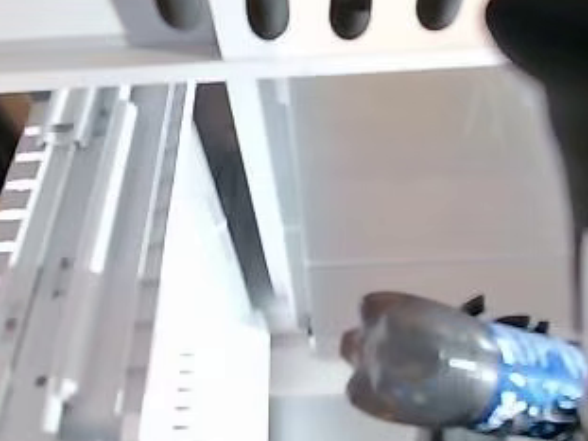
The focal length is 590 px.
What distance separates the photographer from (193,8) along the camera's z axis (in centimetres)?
14.5

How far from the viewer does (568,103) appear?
0.066 meters

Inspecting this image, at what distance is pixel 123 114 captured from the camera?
0.513 meters

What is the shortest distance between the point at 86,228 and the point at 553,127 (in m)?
0.412

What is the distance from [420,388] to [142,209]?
252 mm

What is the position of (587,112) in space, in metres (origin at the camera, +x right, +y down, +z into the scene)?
(0.033, -0.012, 0.064)

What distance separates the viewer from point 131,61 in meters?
0.403

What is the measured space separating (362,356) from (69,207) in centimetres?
26.1

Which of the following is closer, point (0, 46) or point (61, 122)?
point (0, 46)

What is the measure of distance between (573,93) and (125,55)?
0.382 metres

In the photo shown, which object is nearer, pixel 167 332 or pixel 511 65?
pixel 511 65

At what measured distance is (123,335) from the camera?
0.386m

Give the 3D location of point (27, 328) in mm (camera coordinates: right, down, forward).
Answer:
(-171, 69, 396)

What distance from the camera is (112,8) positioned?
38.0 cm

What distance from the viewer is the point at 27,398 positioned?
14.46 inches

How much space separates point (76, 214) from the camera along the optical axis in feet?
1.478
